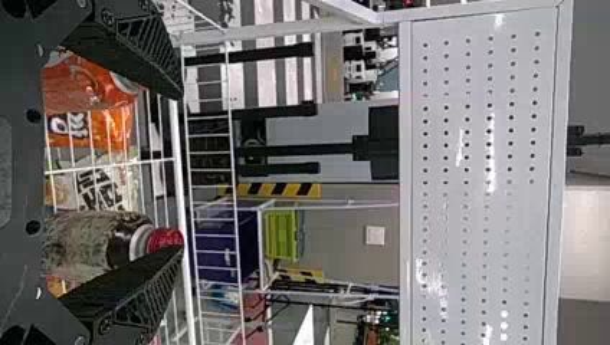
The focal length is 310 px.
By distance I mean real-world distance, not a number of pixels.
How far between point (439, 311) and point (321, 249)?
166.1 centimetres

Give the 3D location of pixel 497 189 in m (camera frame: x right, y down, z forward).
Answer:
(0.272, 0.034, 0.472)

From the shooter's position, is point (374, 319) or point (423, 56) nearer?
point (423, 56)

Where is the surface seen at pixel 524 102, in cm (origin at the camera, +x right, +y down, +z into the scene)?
(31.3, -9.9, 46.9)

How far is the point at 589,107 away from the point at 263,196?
2.791 metres

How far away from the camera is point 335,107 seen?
7.140ft

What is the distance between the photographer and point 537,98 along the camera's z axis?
46.8cm

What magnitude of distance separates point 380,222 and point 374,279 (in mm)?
380

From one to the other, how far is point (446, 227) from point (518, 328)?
18.0cm

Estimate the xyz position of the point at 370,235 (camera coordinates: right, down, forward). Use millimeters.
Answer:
(325, 446, 2007)

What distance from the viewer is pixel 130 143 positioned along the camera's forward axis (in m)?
0.537

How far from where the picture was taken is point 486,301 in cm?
46.9

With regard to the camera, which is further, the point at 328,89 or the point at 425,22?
the point at 328,89

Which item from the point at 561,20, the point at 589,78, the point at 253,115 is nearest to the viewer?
the point at 561,20

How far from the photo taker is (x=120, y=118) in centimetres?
50.8

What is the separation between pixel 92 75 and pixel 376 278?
198.3cm

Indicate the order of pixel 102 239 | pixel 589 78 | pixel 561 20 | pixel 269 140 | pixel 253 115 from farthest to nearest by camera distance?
pixel 589 78 > pixel 269 140 > pixel 253 115 > pixel 561 20 > pixel 102 239

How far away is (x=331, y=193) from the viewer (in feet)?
6.999

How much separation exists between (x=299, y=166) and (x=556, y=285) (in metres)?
1.309

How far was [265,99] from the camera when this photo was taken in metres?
2.302

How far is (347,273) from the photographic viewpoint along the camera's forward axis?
2.048m

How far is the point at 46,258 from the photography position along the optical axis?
12.54 inches
